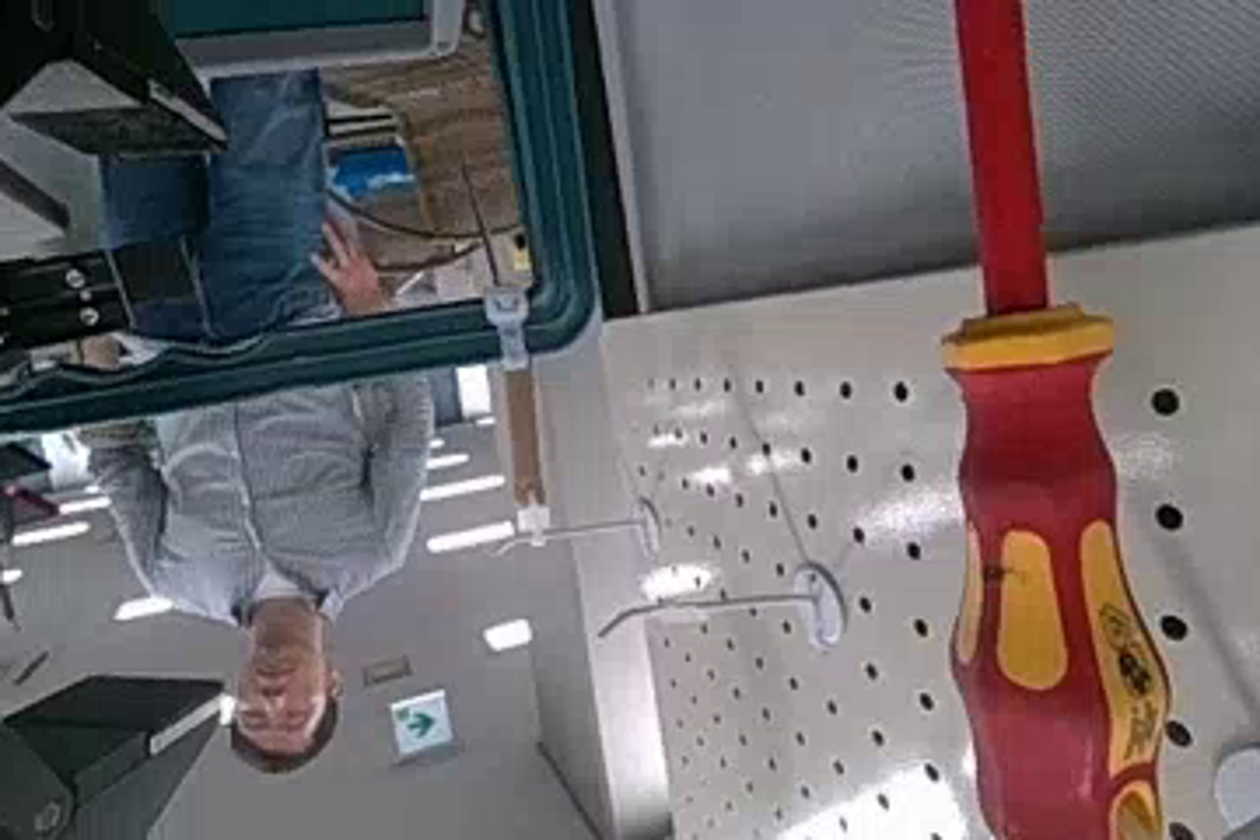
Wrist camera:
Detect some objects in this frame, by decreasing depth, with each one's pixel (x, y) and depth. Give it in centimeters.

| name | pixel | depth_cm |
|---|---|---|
| green exit sign | [421, 726] | 304.6 |
| metal pegboard hook | [645, 523] | 49.4 |
| metal pegboard hook | [817, 596] | 32.6 |
| red and yellow screwdriver | [1058, 670] | 12.0 |

